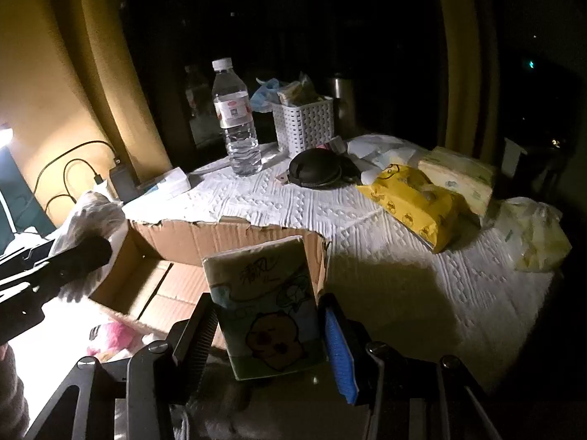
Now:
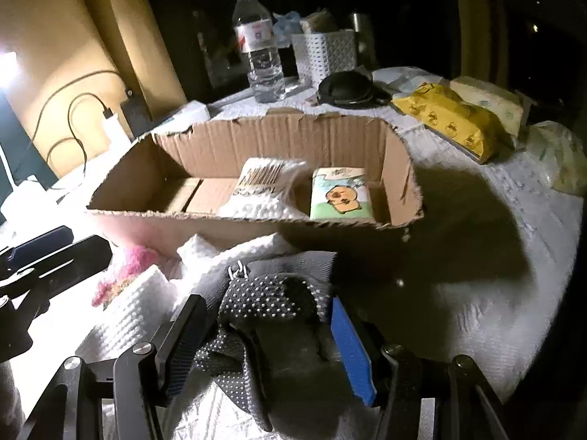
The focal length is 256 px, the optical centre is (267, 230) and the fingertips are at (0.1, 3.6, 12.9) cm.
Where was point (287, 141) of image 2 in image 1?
[237, 244]
